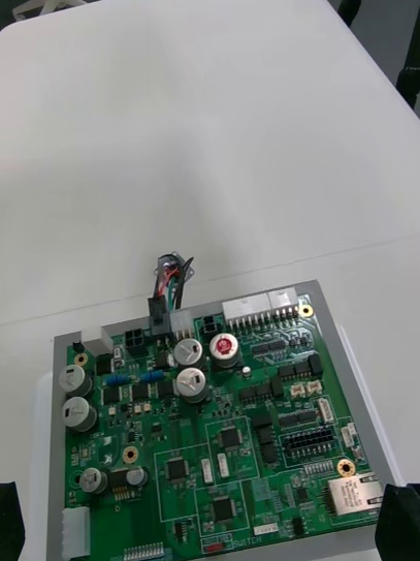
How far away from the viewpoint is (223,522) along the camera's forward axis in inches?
8.34

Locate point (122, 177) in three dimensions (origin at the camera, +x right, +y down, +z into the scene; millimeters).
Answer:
(-130, -153, 608)

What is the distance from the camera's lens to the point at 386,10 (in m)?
2.352

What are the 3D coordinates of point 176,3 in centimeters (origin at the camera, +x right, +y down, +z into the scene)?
(-7.5, -62.8, 94.0)

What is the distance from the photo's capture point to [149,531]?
0.214 metres

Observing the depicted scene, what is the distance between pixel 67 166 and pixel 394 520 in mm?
658

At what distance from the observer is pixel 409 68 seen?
87.6cm

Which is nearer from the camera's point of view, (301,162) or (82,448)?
(82,448)

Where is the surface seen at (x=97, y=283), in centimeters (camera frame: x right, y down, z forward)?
(-13.8, 0.4, 49.6)

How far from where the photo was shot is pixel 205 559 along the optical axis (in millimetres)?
204

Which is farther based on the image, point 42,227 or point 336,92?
point 336,92

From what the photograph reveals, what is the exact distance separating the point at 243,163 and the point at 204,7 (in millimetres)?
536

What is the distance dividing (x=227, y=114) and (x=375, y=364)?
1.511 feet

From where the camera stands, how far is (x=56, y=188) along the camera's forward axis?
61.6 cm

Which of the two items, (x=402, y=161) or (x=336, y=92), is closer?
(x=402, y=161)

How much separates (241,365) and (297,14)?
82.2 centimetres

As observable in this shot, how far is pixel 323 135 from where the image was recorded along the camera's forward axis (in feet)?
1.959

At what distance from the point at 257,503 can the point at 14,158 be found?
66.7 cm

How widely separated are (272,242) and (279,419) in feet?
0.958

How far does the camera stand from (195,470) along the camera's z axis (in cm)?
22.9

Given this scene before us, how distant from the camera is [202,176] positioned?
0.583 m

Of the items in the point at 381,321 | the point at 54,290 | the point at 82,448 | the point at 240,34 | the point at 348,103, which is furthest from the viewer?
the point at 240,34

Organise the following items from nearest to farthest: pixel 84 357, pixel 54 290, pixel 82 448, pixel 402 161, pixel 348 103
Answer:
pixel 82 448 < pixel 84 357 < pixel 54 290 < pixel 402 161 < pixel 348 103
